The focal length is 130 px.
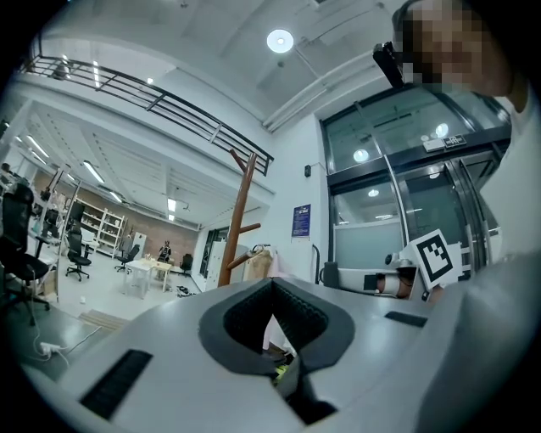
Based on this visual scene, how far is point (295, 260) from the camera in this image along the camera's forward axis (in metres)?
1.144

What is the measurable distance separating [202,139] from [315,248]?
215.9 centimetres

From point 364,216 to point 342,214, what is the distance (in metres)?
0.329

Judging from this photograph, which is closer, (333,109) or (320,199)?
(320,199)

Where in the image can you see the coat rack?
(238,216)

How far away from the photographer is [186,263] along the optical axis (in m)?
5.913

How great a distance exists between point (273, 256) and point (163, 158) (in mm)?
2020

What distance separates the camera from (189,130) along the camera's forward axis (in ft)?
5.806

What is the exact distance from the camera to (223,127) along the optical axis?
7.419ft

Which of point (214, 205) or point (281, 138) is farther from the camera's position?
point (214, 205)

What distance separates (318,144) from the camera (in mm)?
2045

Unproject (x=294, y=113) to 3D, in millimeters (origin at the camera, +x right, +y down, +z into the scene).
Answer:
(593, -2539, 2617)

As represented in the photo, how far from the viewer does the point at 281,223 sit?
209.4cm

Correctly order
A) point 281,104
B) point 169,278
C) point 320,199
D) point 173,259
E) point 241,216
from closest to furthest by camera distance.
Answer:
1. point 241,216
2. point 320,199
3. point 281,104
4. point 169,278
5. point 173,259

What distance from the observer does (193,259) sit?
603.8cm

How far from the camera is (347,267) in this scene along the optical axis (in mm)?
1464

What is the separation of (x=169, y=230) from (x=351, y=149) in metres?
7.598

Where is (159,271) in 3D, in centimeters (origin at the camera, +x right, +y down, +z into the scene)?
(-428.9, 213.0, 383.2)
